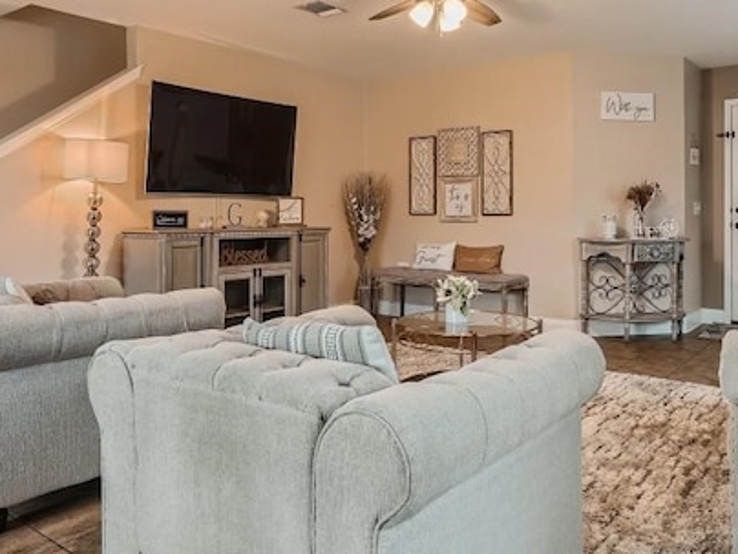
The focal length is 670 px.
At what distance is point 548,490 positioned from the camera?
1668 millimetres

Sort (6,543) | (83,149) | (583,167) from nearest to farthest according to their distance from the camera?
(6,543) → (83,149) → (583,167)

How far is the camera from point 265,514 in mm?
1395

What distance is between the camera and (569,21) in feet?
15.1

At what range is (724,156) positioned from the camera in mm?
5943

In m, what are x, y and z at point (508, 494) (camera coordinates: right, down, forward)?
(0.31, 0.48, 1.50)

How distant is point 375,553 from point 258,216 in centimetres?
503

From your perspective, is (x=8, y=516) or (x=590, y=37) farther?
(x=590, y=37)

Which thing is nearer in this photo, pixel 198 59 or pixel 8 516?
pixel 8 516

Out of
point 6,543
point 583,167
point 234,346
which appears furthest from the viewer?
point 583,167

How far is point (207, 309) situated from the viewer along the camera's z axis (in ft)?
9.30

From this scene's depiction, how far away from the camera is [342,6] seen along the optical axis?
4.42 m

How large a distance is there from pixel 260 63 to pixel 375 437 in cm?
529

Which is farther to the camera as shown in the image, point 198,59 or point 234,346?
point 198,59

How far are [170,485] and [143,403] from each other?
0.20 meters

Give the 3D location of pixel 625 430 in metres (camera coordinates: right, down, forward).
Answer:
(1.24, 0.74, 3.20)

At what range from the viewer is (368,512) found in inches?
47.1

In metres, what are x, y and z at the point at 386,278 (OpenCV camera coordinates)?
(0.17, 0.01, 6.28)

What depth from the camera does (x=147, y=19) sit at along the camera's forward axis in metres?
4.90

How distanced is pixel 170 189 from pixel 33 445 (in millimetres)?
3155

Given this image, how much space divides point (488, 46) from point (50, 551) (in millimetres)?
4637

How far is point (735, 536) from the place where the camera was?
1861 millimetres

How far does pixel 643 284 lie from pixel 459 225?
1.79 meters
